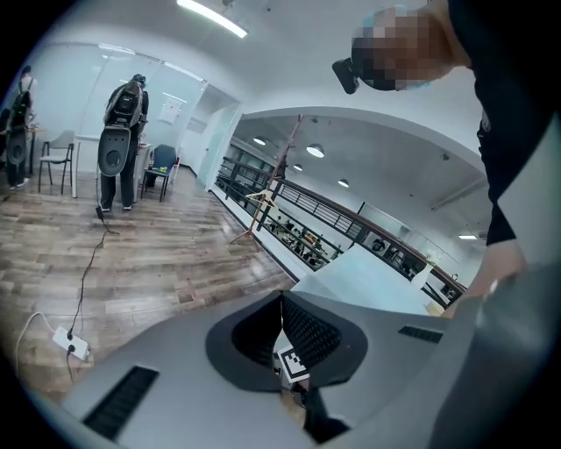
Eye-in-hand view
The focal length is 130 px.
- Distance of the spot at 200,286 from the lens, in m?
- 0.869 m
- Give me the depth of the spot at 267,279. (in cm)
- 131.0 cm
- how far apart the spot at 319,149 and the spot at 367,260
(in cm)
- 336.9 cm
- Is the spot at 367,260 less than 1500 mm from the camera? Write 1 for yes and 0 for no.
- 1
